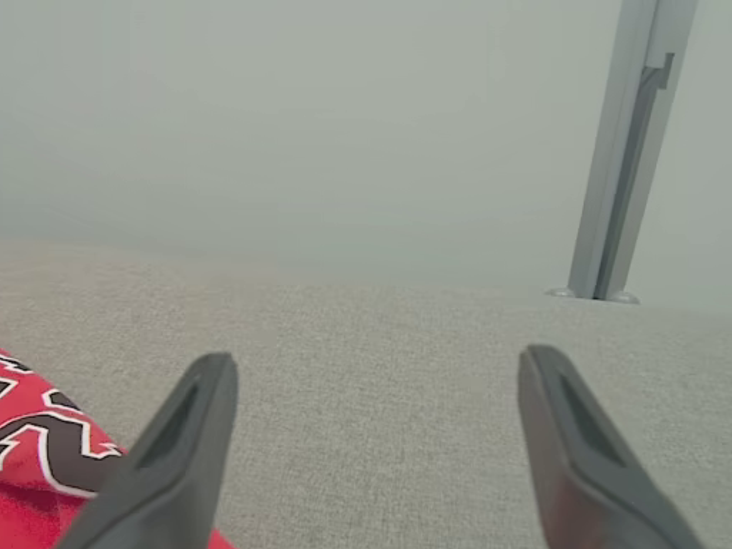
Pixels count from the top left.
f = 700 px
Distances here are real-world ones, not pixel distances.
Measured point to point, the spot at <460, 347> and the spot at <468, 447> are 9.7cm apart.
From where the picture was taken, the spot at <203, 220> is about 86.0cm away.
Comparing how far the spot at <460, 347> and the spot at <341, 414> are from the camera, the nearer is the spot at <341, 414>.
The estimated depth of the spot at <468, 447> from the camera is 33.0cm.
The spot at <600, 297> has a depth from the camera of 82.4cm.
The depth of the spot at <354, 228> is 83.4cm.
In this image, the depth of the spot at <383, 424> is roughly 33.8cm.
